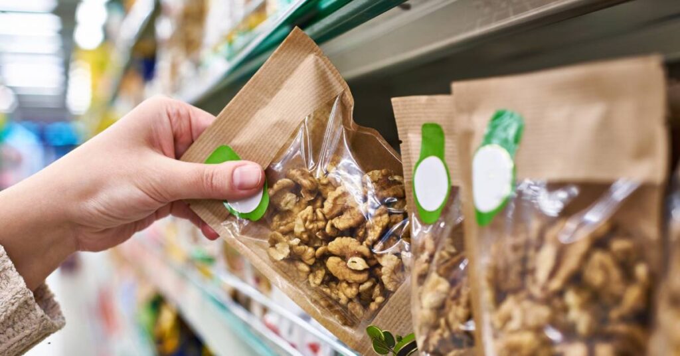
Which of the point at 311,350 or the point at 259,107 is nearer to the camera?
the point at 259,107

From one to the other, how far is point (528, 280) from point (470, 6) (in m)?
0.35

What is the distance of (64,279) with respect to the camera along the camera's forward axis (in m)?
6.29

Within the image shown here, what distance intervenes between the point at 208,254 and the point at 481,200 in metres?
1.24

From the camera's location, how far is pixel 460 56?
28.6 inches

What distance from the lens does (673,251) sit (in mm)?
299

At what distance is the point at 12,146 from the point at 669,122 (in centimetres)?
912

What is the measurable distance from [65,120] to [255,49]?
41.8 ft

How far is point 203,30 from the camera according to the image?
71.1 inches

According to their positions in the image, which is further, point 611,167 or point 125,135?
point 125,135

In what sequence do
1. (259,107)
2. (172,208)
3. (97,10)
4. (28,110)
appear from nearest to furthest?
(259,107) → (172,208) → (97,10) → (28,110)

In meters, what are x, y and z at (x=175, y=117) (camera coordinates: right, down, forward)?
(-0.25, -0.09, 0.79)

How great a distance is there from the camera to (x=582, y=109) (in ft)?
1.09

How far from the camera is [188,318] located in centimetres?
154

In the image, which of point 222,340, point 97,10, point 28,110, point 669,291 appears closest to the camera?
point 669,291

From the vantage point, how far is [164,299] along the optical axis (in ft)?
7.52

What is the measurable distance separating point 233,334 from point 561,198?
963 millimetres

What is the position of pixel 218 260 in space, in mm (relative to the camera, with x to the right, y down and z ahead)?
(-333, 226, 1415)

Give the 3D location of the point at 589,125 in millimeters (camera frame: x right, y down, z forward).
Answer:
(159, -34, 331)

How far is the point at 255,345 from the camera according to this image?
102 centimetres

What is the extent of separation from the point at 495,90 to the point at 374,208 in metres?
0.24

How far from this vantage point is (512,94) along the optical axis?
0.37 metres

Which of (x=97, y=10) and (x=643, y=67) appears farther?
(x=97, y=10)
